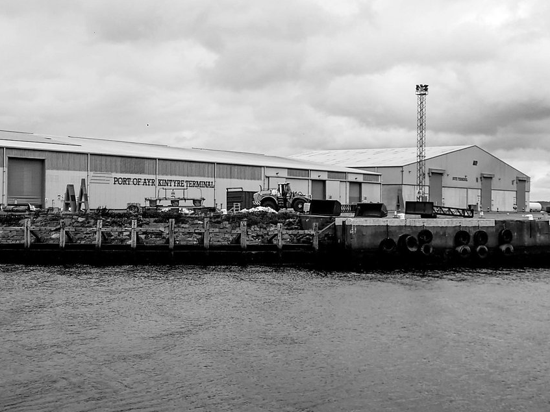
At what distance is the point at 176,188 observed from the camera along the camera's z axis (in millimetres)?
61724

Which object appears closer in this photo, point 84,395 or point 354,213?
point 84,395

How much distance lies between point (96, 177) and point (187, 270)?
24.2 m

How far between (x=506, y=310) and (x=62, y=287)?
16.4 meters

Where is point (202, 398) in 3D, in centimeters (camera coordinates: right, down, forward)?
(-135, 351, 1347)

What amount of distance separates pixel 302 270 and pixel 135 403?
24.0 metres

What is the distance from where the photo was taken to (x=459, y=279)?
34.0m

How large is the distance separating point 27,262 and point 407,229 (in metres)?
20.6

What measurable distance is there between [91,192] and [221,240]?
18671 millimetres

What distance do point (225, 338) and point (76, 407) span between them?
6.67 m

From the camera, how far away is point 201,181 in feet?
211

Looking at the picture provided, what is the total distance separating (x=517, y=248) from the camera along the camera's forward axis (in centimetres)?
4422

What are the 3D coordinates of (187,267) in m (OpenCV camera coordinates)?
(-4.43, 3.09, 36.72)

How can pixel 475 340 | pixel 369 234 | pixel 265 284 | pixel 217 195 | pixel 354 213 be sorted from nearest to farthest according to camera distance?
pixel 475 340
pixel 265 284
pixel 369 234
pixel 354 213
pixel 217 195

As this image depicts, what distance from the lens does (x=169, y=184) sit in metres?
61.2

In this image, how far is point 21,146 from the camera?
173 feet

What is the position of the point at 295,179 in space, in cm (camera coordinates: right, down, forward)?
(193, -270, 7311)

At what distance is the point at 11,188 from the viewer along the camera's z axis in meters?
52.2

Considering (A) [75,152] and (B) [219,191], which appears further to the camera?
(B) [219,191]

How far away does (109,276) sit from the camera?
107ft

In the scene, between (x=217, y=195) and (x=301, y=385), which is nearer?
(x=301, y=385)

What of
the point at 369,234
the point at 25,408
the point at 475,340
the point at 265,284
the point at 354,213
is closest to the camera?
the point at 25,408

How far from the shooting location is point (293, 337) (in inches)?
765
